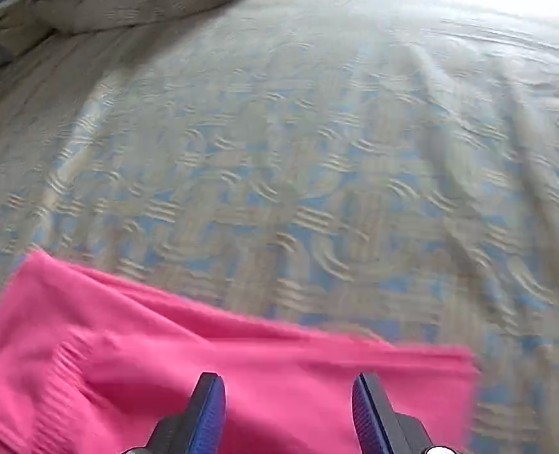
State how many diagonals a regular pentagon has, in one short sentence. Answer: A regular pentagon has five diagonals.
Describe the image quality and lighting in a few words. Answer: Somewhat blurry, with bright light at the top.
Compute the depth of the bed at (x=416, y=140) in camera coordinates. Tell me briefly. Answer: It's 31.0 cm away.
I need to know which is nearer the camera, the spot at (x=126, y=193) or the spot at (x=263, y=16). Tell me briefly. Answer: The spot at (x=126, y=193), by the look of it.
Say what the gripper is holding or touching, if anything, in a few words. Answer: Nothing clearly held; it's over pink fabric.
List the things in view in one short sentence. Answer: A piece of pink fabric lies on a patterned grey and blue cover, with part of a pillow-like object at the top left and two gripper fingers at the bottom.
